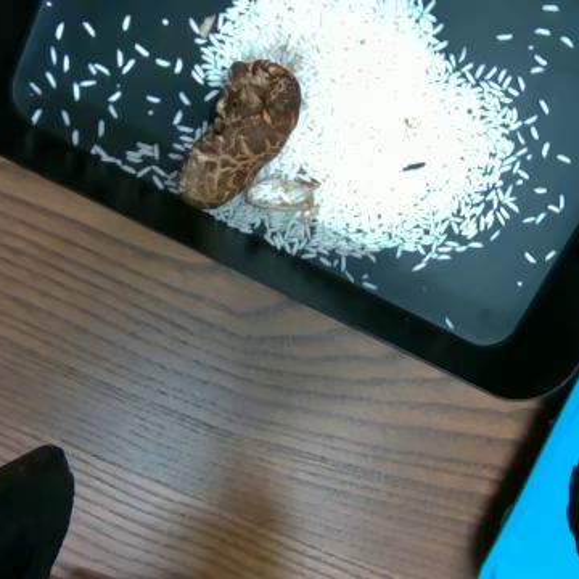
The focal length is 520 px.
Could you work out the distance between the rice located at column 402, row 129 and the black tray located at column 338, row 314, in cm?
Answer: Approximately 8.4 centimetres.
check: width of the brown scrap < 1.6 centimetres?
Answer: No.
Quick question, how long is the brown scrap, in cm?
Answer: Approximately 6.1 centimetres.
